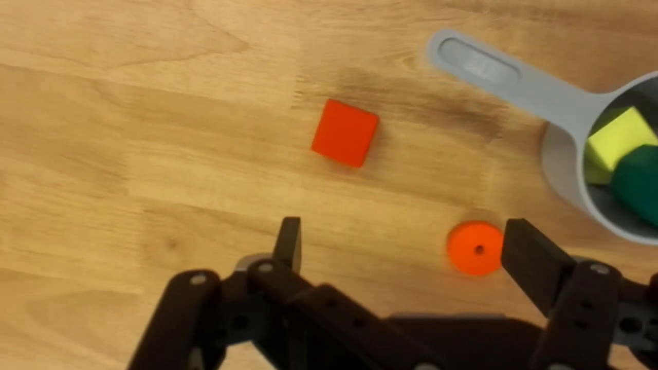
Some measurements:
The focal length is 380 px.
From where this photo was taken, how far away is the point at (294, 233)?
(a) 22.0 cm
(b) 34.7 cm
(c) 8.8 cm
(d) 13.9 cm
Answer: (d) 13.9 cm
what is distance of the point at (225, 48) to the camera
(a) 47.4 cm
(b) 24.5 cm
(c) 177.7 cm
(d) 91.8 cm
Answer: (b) 24.5 cm
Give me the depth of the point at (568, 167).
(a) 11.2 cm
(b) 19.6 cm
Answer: (b) 19.6 cm
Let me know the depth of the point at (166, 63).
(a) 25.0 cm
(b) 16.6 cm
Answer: (a) 25.0 cm
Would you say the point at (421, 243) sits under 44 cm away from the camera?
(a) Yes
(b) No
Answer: (a) Yes
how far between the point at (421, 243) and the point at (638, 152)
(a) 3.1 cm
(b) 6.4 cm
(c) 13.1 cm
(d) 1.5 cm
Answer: (c) 13.1 cm
